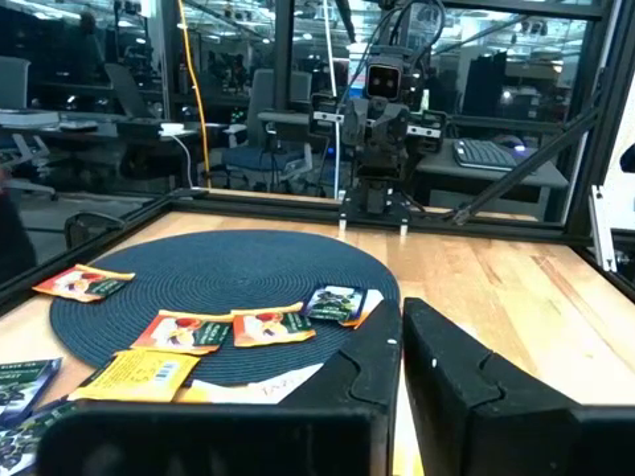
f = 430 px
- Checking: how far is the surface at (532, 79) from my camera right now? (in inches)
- 93.1 inches
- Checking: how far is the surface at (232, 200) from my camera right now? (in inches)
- 32.9 inches
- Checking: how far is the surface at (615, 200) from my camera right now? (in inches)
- 29.1 inches
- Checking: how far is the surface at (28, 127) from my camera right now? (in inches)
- 85.0 inches
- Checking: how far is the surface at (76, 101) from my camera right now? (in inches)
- 130.2 inches
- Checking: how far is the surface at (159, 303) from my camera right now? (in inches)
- 18.8 inches
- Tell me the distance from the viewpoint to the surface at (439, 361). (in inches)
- 2.9 inches
